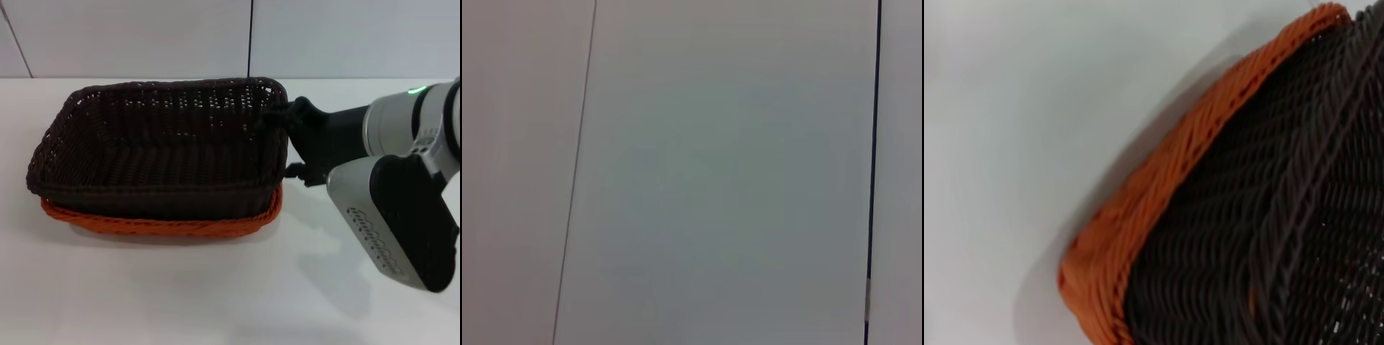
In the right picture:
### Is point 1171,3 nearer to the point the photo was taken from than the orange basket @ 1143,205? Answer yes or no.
no

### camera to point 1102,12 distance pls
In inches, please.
Somewhere near 12.5 in.

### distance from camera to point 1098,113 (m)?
Roughly 0.320 m.

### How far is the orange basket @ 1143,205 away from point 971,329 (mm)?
Close to 112 mm.

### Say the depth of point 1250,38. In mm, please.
Around 428 mm.

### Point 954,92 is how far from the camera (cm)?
Point 954,92 sits about 25.7 cm away.

